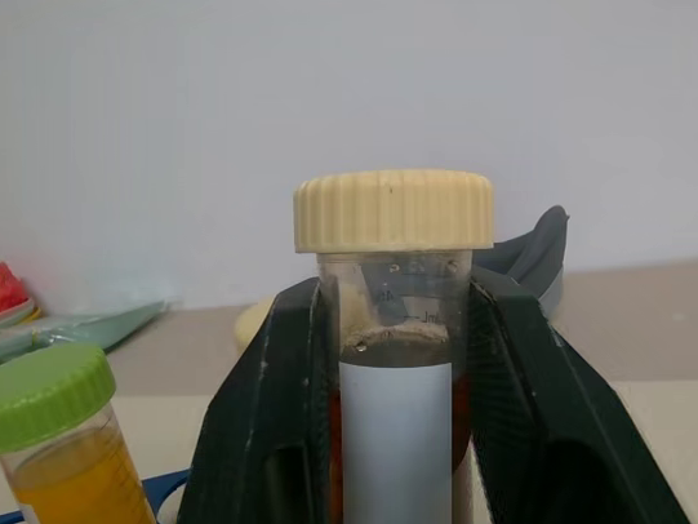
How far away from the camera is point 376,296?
3.21 inches

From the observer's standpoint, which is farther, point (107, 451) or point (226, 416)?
point (107, 451)

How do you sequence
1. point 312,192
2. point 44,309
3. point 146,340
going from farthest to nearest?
point 44,309 → point 146,340 → point 312,192

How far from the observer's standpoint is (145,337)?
0.52 metres

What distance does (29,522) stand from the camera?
0.396 ft

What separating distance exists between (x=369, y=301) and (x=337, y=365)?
13 mm

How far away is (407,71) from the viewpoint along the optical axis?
450 millimetres

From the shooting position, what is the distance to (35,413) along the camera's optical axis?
108 mm

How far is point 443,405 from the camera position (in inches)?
3.26

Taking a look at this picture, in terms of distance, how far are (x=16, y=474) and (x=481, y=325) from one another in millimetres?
110

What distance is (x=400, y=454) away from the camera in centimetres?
8.1

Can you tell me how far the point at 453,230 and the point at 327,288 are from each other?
2.4 cm

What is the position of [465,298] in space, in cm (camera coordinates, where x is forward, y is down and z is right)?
(8.6, 0.6, 1.9)

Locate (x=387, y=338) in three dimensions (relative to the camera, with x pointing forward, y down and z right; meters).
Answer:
(0.081, 0.012, 0.006)

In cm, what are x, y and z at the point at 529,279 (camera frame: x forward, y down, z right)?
(34.6, 1.2, 12.1)

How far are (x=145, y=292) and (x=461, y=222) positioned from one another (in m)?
0.57

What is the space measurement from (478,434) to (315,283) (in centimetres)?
3.8

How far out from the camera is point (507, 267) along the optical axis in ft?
1.30

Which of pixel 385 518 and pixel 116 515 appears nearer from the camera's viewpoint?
pixel 385 518

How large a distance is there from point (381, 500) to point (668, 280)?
16.25 inches

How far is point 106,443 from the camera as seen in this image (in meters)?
0.12

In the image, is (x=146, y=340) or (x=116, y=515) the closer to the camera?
(x=116, y=515)

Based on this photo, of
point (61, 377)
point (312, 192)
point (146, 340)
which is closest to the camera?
point (312, 192)
